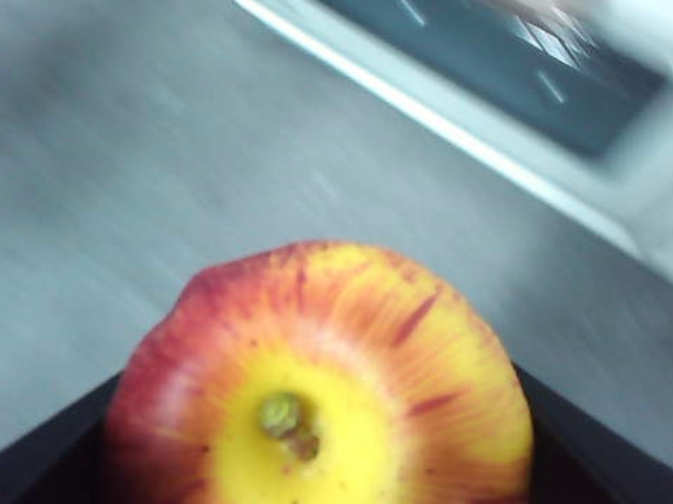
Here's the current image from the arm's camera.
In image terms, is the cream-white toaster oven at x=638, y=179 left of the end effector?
No
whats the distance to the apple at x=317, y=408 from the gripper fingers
3.7 centimetres
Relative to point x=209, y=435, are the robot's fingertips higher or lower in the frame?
Higher
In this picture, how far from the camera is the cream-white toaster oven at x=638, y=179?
28.7 centimetres
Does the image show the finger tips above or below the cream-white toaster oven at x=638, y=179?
Below
